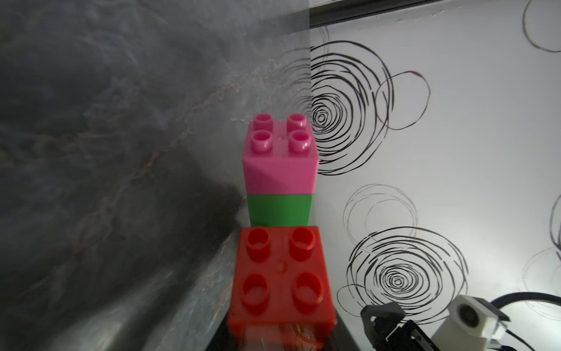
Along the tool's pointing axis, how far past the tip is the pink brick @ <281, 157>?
1.0 cm.
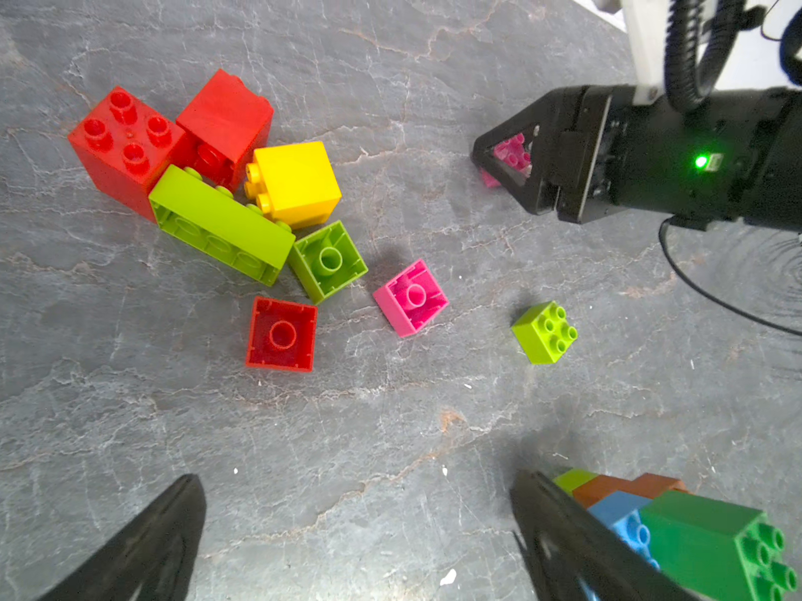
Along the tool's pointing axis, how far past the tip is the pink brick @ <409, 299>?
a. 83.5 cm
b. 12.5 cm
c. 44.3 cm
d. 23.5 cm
b
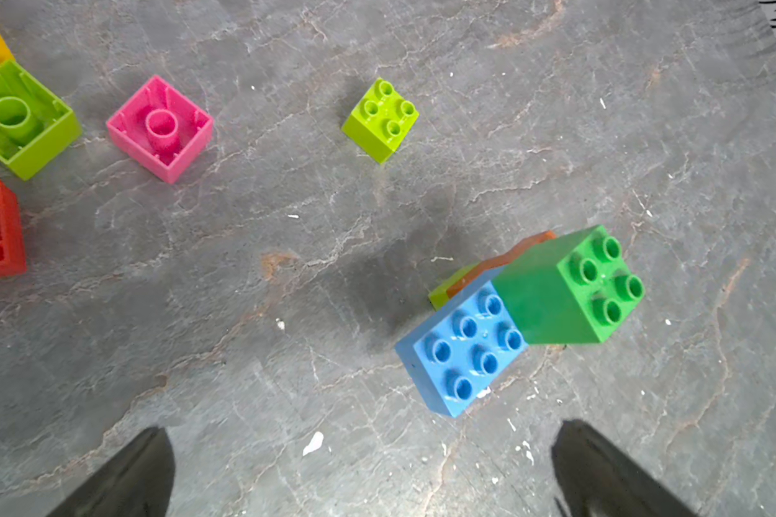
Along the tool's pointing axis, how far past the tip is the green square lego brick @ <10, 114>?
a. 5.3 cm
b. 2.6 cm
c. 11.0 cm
c
